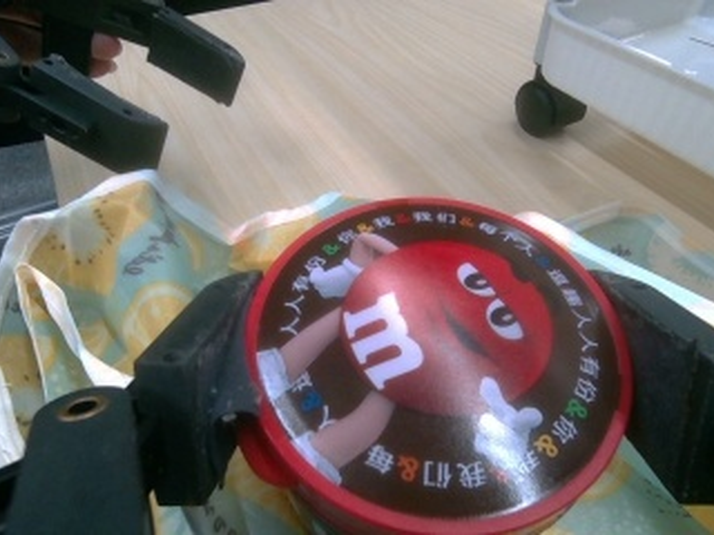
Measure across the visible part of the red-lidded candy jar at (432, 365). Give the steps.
True span ~ 6.1 cm
Edge pixels: (250, 362), (627, 370)
Apparent span = sqrt((627 - 250)**2 + (370 - 362)**2) = 377 px
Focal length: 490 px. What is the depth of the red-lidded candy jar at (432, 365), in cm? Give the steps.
Distance from the camera = focal length * true span / apparent span = 490 * 6.1 / 377 = 7.9 cm
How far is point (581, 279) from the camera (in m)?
0.090
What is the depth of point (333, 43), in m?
0.398
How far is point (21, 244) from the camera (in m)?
0.147
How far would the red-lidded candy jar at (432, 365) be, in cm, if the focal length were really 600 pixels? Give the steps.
Distance from the camera = focal length * true span / apparent span = 600 * 6.1 / 377 = 9.7 cm
